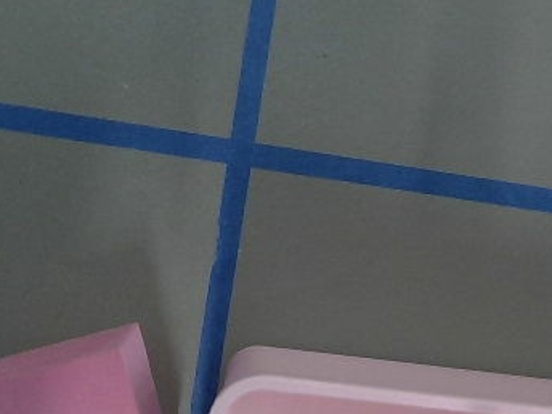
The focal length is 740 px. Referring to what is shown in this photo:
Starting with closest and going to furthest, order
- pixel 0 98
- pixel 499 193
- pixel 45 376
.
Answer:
1. pixel 45 376
2. pixel 0 98
3. pixel 499 193

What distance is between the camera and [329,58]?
31.2 cm

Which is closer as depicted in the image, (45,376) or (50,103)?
(45,376)

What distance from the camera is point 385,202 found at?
0.314 metres

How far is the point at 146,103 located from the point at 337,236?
0.314 feet

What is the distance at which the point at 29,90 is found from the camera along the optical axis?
0.300 metres

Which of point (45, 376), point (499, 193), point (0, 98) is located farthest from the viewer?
point (499, 193)

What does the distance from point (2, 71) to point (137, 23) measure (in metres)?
0.057

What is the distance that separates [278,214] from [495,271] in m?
0.097

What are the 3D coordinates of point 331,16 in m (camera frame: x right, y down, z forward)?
(0.023, -0.077, 0.312)

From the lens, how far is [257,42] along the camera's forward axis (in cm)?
30.9

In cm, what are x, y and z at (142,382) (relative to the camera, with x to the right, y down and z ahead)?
(-4.9, 6.5, 26.7)

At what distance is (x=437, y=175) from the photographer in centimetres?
31.6

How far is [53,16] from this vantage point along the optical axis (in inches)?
11.84

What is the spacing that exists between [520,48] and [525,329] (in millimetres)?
119

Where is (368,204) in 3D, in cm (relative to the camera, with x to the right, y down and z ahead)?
(3.9, -0.1, 31.3)

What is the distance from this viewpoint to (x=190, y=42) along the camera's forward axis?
0.306 meters

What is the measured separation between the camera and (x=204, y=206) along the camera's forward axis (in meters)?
0.307

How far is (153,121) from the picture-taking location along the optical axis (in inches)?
11.99

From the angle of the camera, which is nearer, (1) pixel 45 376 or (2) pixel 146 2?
(1) pixel 45 376

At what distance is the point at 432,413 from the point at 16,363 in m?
0.172

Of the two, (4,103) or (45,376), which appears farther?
(4,103)
